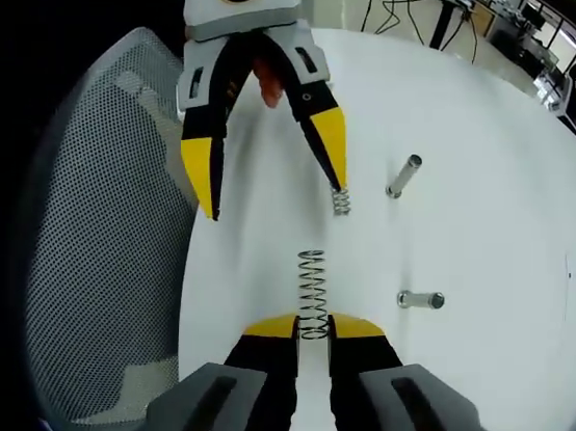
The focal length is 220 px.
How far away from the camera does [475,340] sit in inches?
5.35

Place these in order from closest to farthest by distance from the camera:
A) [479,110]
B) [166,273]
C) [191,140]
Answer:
1. [191,140]
2. [166,273]
3. [479,110]

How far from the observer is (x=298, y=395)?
0.15m

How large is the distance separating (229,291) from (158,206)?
0.12 metres

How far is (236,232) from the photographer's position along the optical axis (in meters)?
0.21

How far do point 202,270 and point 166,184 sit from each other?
104 mm

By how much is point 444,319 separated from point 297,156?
0.22 meters

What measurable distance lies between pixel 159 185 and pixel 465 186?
0.35 meters

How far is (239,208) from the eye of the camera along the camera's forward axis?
21.4 cm

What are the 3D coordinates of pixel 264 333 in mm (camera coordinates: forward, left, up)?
(87, 11, -52)

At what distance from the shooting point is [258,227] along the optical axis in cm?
20.5

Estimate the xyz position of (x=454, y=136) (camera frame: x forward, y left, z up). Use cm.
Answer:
(22.0, -22.2, 10.9)

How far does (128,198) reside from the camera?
175mm

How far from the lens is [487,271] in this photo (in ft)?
0.52

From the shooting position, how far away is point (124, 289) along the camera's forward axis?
6.45 inches

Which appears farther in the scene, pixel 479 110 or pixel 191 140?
pixel 479 110

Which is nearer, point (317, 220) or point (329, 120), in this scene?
point (329, 120)
